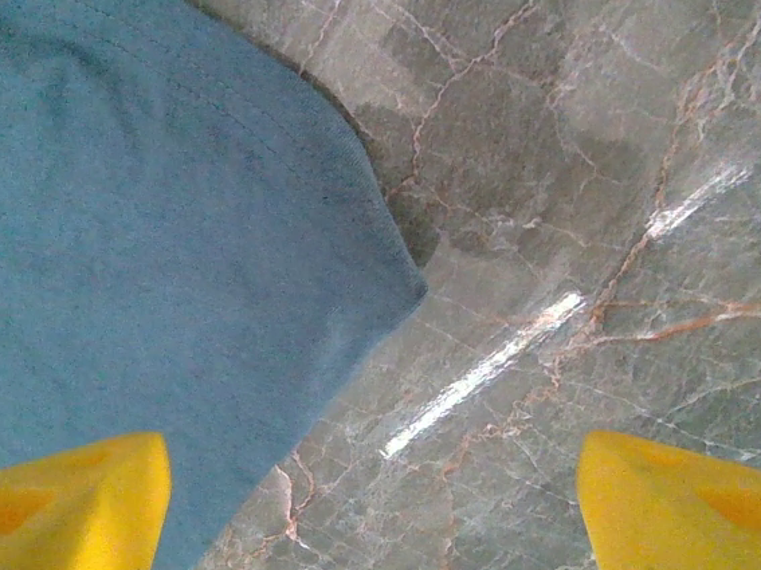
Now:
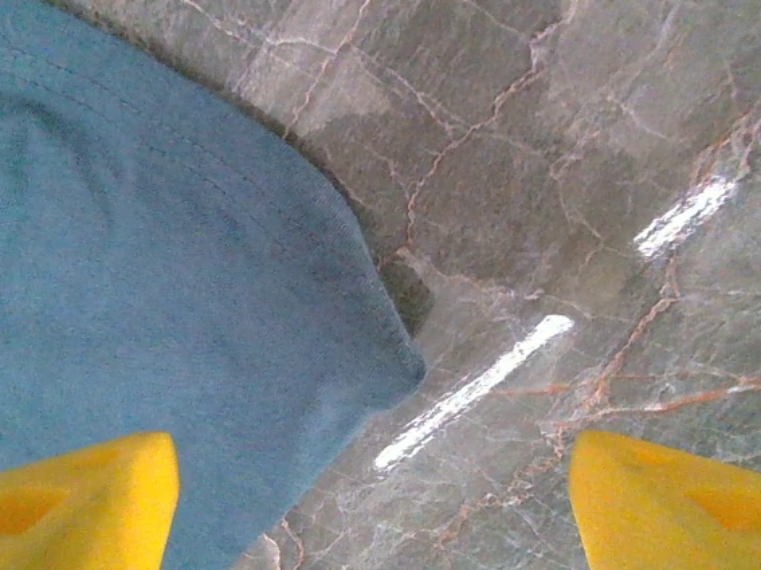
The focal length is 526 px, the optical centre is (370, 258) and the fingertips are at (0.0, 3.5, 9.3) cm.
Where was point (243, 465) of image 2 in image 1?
[256, 397]
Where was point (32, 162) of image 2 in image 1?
[70, 101]
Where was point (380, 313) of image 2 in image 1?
[385, 235]
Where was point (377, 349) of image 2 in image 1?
[383, 269]
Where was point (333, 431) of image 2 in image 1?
[342, 360]
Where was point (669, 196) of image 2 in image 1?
[658, 124]
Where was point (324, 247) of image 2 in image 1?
[334, 174]
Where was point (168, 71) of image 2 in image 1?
[194, 11]
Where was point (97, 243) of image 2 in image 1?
[127, 178]
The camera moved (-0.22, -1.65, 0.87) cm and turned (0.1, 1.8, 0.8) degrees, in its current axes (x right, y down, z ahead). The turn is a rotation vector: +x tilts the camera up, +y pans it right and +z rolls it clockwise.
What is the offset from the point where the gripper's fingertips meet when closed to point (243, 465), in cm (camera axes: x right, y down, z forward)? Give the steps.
Same point in image 1: (256, 397)
Lens distortion: small
Corrected for the turn = (256, 397) rotated by (-0.1, -1.8, -0.8) degrees = (240, 401)
Shift in y = 401 - 465 = -64 px
Pixels from centre = 401 - 258 = 143 px
Depth = (focal length * move down - pixels from centre * move ahead) / shift = (526 * (-1.65) - 143 * 0.87) / (-64) = (-867.9 - 124.41) / (-64) = -992.31 / (-64) = 15.5 cm
Right of the camera = (x - centre x) * depth / focal length = (243 - 370) * 15.5 / 526 = -3.7 cm
Down from the camera = (y - centre y) * depth / focal length = (465 - 258) * 15.5 / 526 = 6.1 cm
Offset = (right, down, depth) - fingertips = (-3.7, 6.1, 15.5) - (0.0, 3.5, 9.3) = (-3.7, 2.6, 6.2) cm
Between the fingers? no
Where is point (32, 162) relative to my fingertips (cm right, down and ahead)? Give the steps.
Same point in image 1: (70, 101)
Lens distortion: small
Corrected for the turn = (70, 101) rotated by (-0.1, -1.8, -0.8) degrees = (46, 103)
Shift in y = 103 - 162 = -59 px
Pixels from centre = 103 - 258 = -155 px
Depth = (focal length * move down - pixels from centre * move ahead) / shift = (526 * (-1.65) - (-155) * 0.87) / (-59) = (-867.9 - (-134.85)) / (-59) = -733.05 / (-59) = 12.4 cm
Right of the camera = (x - centre x) * depth / focal length = (32 - 370) * 12.4 / 526 = -8.0 cm
Down from the camera = (y - centre y) * depth / focal length = (162 - 258) * 12.4 / 526 = -2.3 cm
Offset = (right, down, depth) - fingertips = (-8.0, -2.3, 12.4) - (0.0, 3.5, 9.3) = (-8.0, -5.8, 3.1) cm
Between the fingers? no
